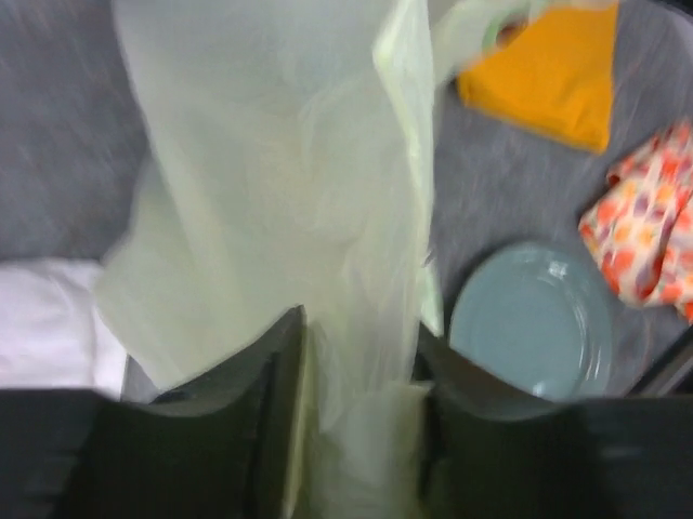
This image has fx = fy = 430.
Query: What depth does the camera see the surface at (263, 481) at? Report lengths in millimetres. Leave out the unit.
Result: 88
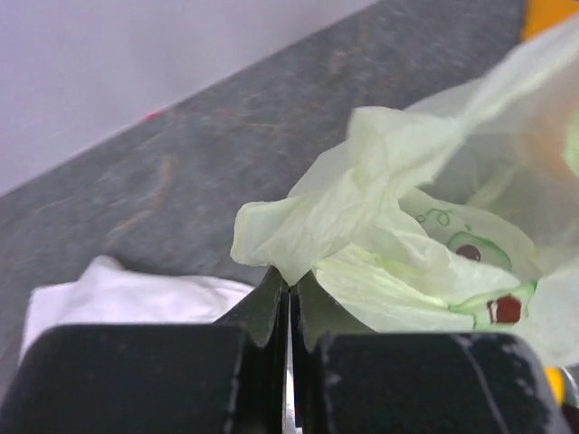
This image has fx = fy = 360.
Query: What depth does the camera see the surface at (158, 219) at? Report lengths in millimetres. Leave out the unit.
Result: 464
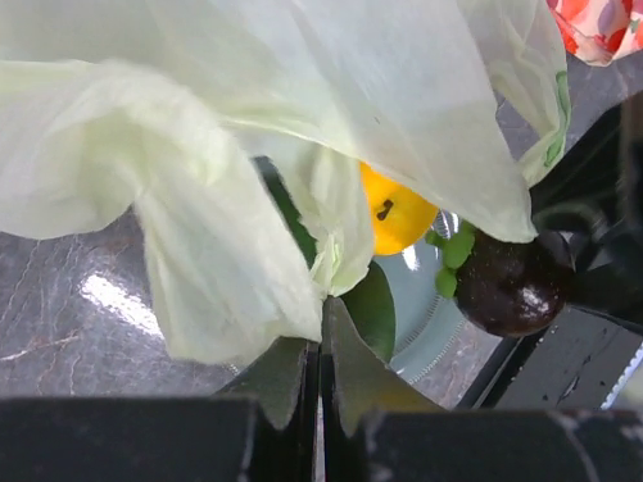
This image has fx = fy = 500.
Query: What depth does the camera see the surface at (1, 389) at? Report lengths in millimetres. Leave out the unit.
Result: 313
